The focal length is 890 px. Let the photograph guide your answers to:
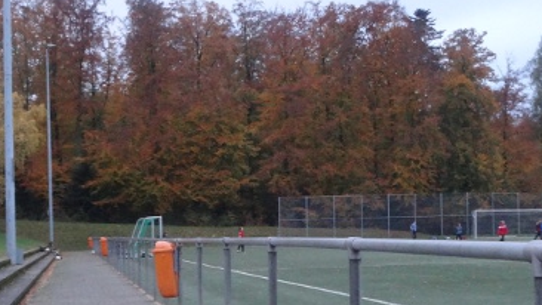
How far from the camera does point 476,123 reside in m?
62.3

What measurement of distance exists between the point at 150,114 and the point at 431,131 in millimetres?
19402

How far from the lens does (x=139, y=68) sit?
6380 cm

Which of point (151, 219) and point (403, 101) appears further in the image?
point (403, 101)

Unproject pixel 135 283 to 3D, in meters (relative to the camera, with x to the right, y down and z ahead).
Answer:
(-3.13, 3.02, 20.38)

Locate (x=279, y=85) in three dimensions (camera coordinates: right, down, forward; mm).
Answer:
(562, -4541, 61462)

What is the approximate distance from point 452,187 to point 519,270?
58.7 metres

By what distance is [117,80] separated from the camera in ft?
218

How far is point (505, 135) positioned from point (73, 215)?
1293 inches

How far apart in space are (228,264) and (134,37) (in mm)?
57007

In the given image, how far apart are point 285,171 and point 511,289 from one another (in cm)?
5563

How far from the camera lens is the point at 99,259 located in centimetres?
4054

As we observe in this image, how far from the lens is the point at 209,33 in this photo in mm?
65167

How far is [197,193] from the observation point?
61264 millimetres

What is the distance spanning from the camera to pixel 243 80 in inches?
2635

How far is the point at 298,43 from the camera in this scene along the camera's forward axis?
62570 millimetres

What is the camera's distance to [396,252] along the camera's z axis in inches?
174

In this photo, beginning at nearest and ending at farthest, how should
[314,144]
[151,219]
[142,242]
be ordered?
1. [142,242]
2. [151,219]
3. [314,144]

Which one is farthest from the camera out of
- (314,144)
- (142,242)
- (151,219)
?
(314,144)

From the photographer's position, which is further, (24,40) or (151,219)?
(24,40)

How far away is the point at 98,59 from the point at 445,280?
55446mm

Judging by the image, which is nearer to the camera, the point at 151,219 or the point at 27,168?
the point at 151,219

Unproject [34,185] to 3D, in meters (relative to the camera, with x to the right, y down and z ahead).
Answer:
(-16.98, 2.43, 64.26)
